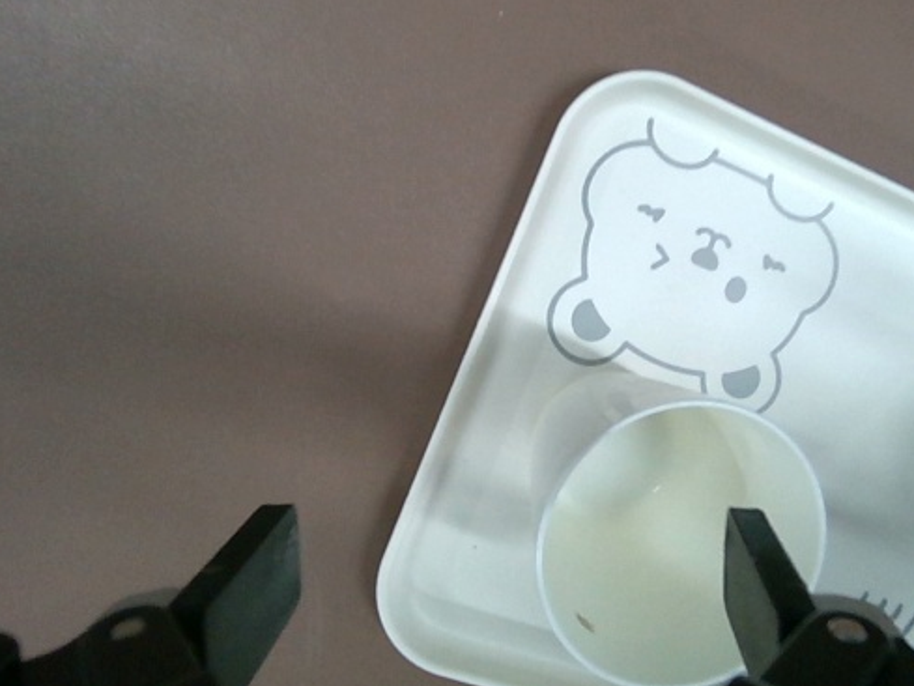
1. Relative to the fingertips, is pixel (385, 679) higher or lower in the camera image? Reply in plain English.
In the camera image, pixel (385, 679) appears lower than the fingertips.
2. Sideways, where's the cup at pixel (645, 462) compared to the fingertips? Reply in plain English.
The left-right offset of the cup at pixel (645, 462) with respect to the end effector is 41 millimetres right.
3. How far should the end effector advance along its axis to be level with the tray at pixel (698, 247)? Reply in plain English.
Moving straight along its axis, the tool tip reaches the level of the tray at pixel (698, 247) after 101 millimetres.
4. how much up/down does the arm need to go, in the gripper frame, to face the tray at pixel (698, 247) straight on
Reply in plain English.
Aligning the fingers with the tray at pixel (698, 247), as seen in the wrist camera, takes a vertical move of 63 millimetres up.
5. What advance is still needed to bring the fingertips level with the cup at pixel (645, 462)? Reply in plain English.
Along the tool axis, the cup at pixel (645, 462) sits beyond the tool tip by 92 millimetres.
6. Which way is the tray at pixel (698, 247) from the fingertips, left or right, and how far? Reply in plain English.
Compared with the fingertips, the tray at pixel (698, 247) sits off to the side by 60 millimetres right.
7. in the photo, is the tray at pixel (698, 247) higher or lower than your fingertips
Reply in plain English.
The tray at pixel (698, 247) is higher in the photo.
